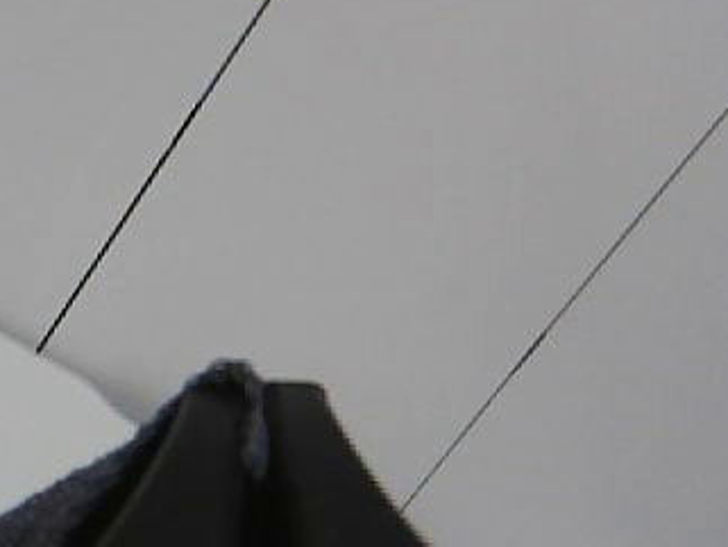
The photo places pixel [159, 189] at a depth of 40 inches.
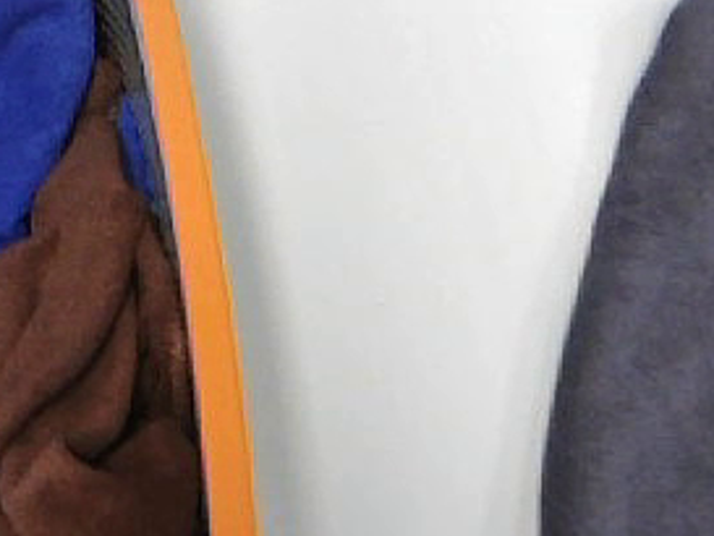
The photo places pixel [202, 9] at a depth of 21 inches.
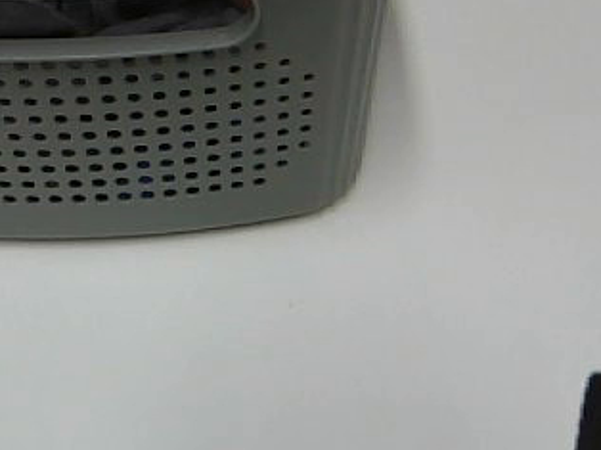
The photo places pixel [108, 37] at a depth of 14 inches.
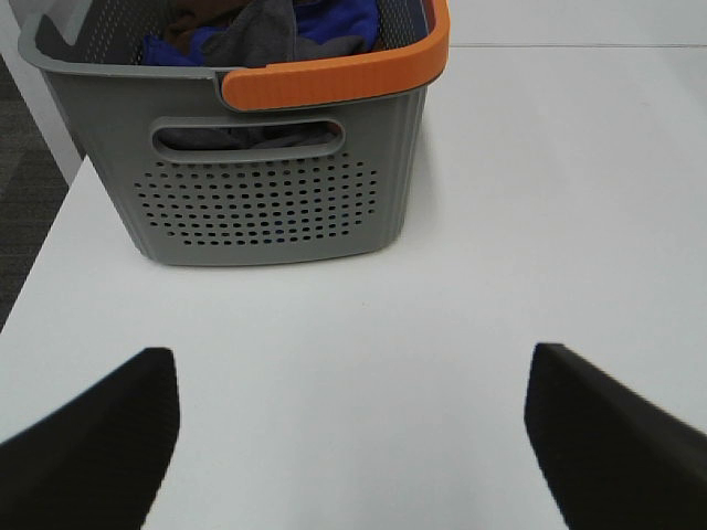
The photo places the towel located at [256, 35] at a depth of 18 inches.
